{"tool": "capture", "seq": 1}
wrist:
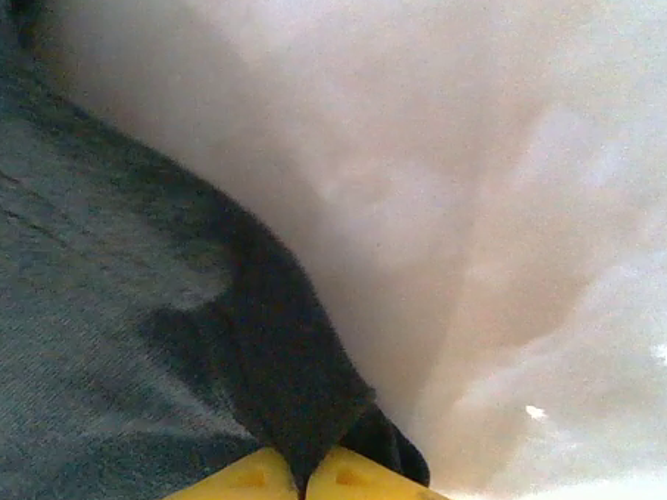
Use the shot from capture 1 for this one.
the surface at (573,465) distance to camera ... 8.7 centimeters
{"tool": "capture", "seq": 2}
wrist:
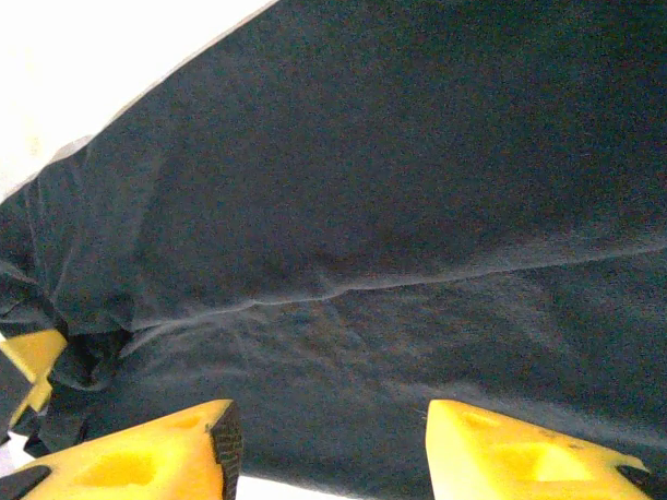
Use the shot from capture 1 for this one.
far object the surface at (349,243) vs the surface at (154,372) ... the surface at (154,372)
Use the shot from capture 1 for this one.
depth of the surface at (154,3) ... 7.9 centimeters
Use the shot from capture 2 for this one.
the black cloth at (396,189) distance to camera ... 16.9 centimeters
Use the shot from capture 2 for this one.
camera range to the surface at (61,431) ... 34.2 centimeters
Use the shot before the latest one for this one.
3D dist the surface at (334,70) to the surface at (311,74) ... 0.3 centimeters
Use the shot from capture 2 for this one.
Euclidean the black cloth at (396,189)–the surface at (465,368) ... 7.7 centimeters
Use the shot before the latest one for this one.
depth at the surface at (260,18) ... 7.7 centimeters
